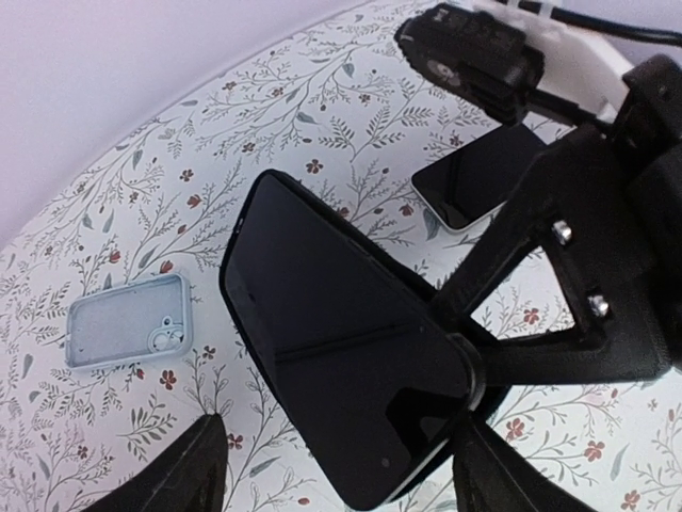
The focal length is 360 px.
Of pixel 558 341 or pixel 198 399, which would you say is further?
pixel 198 399

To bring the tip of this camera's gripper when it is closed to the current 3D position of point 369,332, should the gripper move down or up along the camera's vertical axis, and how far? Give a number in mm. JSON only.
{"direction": "up", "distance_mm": 26}

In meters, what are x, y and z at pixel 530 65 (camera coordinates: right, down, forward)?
(0.061, -0.059, 0.095)

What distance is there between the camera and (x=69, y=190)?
39.3 centimetres

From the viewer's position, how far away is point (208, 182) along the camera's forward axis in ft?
1.164

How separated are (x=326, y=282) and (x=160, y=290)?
0.239 metres

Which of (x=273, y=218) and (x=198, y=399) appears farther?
(x=198, y=399)

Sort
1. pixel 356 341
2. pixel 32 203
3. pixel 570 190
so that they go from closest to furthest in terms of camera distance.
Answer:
pixel 570 190
pixel 356 341
pixel 32 203

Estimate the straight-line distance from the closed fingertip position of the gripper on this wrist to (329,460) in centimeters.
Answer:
2.9

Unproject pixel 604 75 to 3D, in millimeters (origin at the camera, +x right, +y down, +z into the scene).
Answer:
(78, -51, 78)

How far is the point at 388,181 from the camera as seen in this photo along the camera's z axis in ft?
1.065

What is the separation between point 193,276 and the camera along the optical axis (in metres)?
0.310

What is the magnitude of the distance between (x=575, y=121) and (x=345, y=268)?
94 mm

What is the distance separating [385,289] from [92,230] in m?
0.387

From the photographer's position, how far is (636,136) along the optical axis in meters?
0.062

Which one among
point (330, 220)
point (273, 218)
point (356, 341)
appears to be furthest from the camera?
point (273, 218)

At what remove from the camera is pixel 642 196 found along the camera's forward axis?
6.2 centimetres

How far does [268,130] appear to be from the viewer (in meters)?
0.375

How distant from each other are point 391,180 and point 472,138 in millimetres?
100

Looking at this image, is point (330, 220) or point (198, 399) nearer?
point (330, 220)

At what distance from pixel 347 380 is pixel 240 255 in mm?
85

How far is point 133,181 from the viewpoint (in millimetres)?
375

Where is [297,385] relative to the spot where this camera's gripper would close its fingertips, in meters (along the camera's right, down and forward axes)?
(-0.016, -0.001, 0.037)

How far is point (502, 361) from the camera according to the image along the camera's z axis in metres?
0.090

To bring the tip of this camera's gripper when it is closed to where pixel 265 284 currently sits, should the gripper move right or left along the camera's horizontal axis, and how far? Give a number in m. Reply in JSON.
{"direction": "left", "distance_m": 0.031}

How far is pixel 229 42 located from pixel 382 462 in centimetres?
51.7

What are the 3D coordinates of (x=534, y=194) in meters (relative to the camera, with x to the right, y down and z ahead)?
(0.050, -0.014, 0.083)
